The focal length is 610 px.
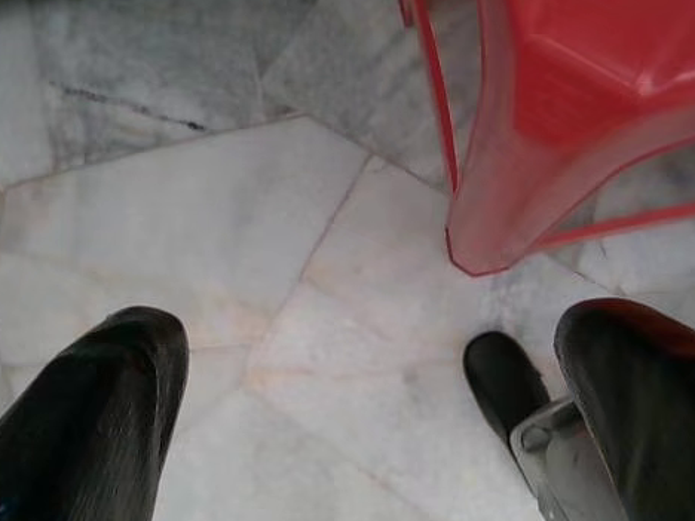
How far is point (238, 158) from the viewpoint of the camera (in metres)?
0.717

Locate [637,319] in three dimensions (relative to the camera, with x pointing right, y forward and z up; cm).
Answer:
(4.3, 8.9, -0.9)

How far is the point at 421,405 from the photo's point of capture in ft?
2.179

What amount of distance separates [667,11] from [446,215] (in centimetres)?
44.9

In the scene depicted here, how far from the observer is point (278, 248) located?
0.703m

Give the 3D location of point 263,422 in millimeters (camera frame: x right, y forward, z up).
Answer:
(-98, 696, -189)

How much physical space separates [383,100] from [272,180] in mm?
155

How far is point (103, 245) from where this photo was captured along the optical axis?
0.744 metres

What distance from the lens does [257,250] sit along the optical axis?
2.321 feet

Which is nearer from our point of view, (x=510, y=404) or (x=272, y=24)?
(x=510, y=404)

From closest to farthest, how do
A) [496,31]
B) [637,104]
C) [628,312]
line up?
1. [628,312]
2. [637,104]
3. [496,31]

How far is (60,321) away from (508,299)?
0.546 metres

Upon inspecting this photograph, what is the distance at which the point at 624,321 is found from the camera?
90 mm

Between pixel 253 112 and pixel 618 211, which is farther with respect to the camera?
pixel 253 112

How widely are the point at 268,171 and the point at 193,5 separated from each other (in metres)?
0.221

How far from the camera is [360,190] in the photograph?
68.9 cm

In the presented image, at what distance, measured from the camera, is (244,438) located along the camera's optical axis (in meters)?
0.699
